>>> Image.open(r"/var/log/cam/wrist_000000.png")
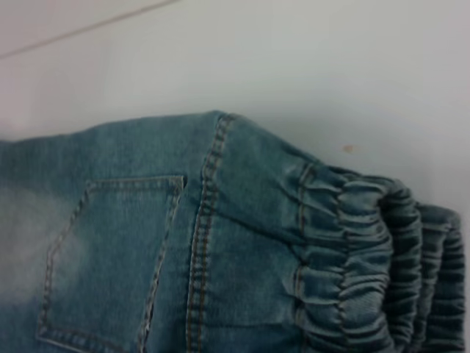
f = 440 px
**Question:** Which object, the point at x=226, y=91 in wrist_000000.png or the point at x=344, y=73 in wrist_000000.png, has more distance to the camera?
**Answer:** point at x=226, y=91 in wrist_000000.png

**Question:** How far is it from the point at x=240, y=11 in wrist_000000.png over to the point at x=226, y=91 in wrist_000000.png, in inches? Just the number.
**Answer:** 2.5

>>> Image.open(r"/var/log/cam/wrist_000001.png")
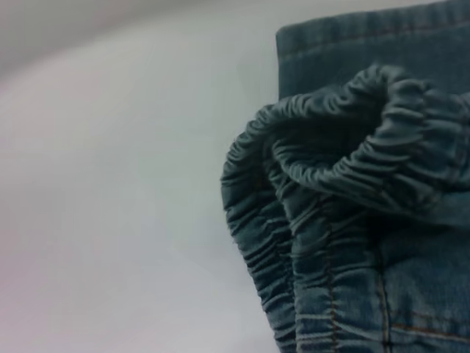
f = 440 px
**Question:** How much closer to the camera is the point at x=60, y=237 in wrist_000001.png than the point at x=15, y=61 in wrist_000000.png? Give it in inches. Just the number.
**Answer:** 8.9

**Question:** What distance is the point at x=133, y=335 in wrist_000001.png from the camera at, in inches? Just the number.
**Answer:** 9.1

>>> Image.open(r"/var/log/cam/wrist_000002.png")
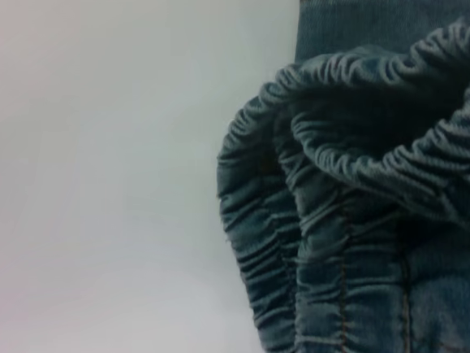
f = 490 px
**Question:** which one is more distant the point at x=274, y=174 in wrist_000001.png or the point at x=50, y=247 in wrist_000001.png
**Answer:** point at x=50, y=247 in wrist_000001.png

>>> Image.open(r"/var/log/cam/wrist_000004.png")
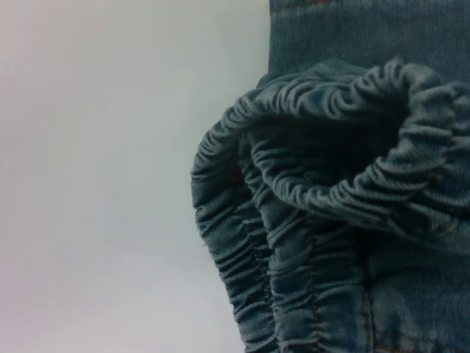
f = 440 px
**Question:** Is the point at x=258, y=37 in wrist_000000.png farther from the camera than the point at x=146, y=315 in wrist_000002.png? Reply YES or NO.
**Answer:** YES

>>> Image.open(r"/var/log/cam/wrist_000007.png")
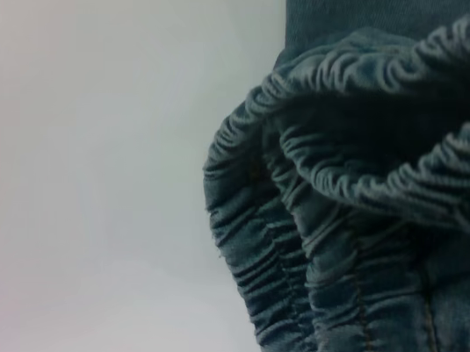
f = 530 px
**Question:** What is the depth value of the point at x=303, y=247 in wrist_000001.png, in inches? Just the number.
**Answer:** 8.1

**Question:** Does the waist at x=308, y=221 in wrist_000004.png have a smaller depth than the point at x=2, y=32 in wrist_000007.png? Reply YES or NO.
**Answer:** YES

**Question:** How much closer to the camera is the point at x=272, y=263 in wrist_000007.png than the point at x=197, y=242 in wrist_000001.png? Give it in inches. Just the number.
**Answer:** 2.2

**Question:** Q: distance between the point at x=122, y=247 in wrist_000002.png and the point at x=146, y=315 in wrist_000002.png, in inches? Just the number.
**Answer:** 1.2

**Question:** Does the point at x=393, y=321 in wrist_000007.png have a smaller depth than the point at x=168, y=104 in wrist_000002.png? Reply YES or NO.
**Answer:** YES

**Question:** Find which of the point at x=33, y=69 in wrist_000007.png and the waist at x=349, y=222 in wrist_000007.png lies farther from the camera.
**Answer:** point at x=33, y=69 in wrist_000007.png

